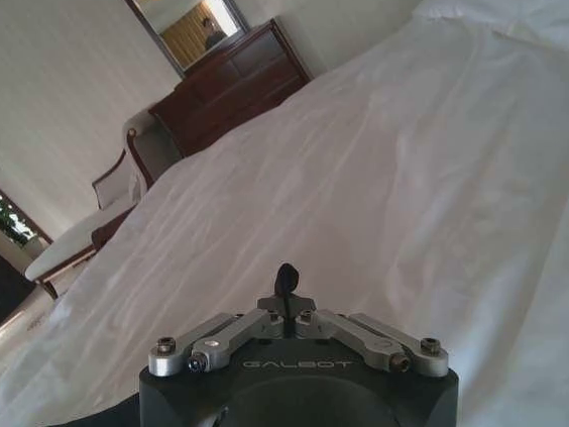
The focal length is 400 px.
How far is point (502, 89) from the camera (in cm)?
53.0
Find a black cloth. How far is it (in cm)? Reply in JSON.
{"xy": [212, 39], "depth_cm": 319.3}
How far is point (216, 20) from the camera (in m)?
3.12
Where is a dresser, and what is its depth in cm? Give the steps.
Position in the image: (243, 79)
Opposite edges: (163, 124), (292, 49)
Apparent span = sqrt((292 - 163)^2 + (124 - 49)^2) = 149 px
True span ≈ 114.0 cm
Distance from the camera = focal length * true span / apparent span = 400 * 114.0 / 149 = 306.0 cm
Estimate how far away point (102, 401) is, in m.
0.50
